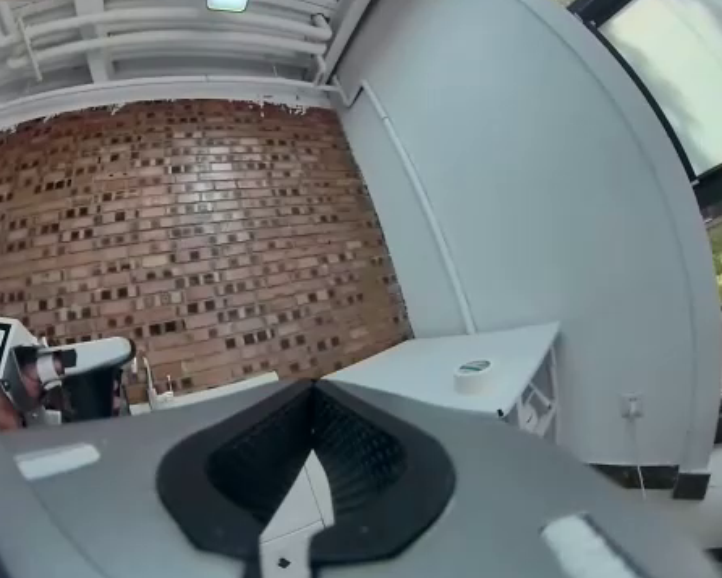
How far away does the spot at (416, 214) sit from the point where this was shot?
1.284 m from the camera.
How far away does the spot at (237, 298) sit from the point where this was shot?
1.013 m from the camera.
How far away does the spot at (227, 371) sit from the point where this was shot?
0.938 m from the camera.
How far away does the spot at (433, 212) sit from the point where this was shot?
1.194 m from the camera.
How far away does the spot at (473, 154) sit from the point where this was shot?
0.944 m from the camera.
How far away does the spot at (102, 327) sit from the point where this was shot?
0.676 m from the camera.
